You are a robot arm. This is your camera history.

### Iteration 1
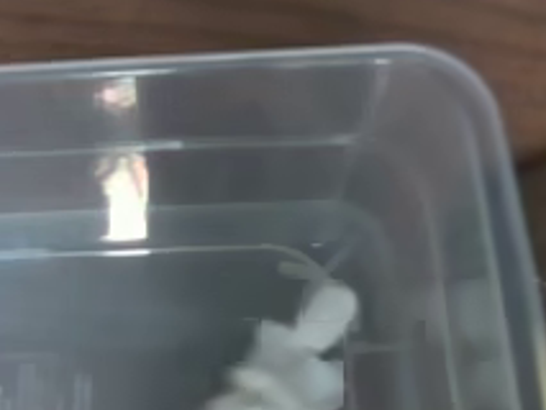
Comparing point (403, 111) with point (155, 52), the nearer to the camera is point (403, 111).
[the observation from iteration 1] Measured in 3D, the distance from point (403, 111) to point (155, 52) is 127 mm.

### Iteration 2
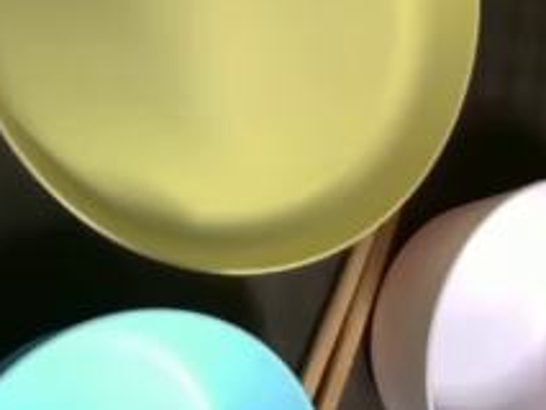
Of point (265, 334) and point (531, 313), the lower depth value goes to point (265, 334).

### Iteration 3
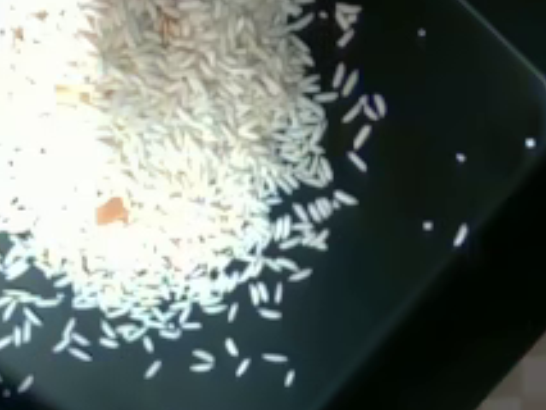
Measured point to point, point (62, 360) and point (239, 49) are 97 mm apart.
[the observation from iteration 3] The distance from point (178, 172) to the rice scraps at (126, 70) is 30 mm.
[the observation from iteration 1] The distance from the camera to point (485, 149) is 174 mm.
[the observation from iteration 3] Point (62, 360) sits 225 mm from the camera.
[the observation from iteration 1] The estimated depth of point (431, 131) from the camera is 192 mm.
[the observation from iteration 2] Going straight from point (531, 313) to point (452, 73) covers 109 mm.
